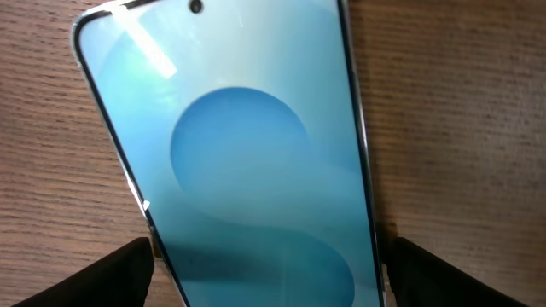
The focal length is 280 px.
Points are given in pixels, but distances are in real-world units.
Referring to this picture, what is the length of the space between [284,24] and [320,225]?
0.06m

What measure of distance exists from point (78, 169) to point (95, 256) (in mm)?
35

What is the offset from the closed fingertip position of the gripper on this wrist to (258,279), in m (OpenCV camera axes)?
(-0.005, 0.011, 0.004)

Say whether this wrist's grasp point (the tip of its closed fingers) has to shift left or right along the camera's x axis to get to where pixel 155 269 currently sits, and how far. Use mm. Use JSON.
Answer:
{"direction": "left", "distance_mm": 43}

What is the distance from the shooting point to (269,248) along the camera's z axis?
9.5 centimetres

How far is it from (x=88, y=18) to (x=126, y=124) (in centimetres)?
3.1

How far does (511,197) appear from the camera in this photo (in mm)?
90

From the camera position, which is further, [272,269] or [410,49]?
[272,269]

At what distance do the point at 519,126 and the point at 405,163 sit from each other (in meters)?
0.04

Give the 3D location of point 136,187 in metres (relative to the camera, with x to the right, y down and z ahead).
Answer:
(-0.045, 0.011, 0.091)

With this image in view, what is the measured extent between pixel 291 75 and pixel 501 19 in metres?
0.06

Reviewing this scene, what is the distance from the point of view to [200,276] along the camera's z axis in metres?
0.10

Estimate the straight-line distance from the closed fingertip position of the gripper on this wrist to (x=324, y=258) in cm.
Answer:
1.9

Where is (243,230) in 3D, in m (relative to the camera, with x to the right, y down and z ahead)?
(-0.010, 0.026, 0.093)

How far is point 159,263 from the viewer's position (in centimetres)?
10.2

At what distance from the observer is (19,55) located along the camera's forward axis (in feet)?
0.26

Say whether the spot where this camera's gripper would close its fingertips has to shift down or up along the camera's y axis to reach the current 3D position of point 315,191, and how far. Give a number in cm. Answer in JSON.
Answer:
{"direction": "up", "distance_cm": 2.2}

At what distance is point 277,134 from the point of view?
0.269ft

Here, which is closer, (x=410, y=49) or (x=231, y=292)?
(x=410, y=49)

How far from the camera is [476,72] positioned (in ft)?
0.26

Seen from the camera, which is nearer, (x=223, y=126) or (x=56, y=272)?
(x=223, y=126)

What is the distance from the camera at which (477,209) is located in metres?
0.09

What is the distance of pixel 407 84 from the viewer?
0.262 feet

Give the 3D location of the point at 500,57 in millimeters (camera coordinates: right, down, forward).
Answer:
(64, -27, 77)
